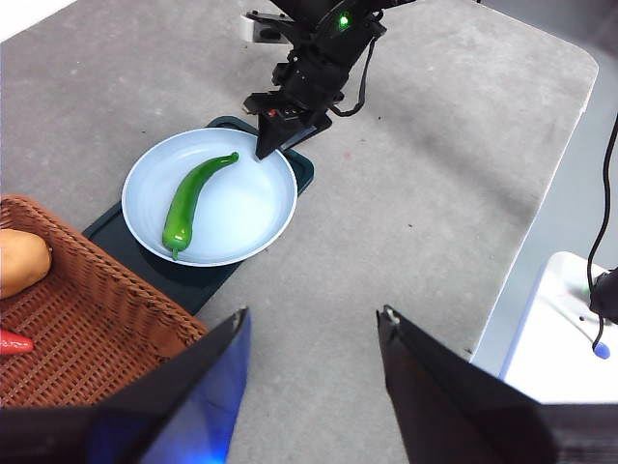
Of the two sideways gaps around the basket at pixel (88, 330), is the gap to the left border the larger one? No
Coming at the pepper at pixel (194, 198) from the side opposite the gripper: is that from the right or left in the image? Left
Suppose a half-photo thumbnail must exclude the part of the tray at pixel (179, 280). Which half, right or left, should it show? Right
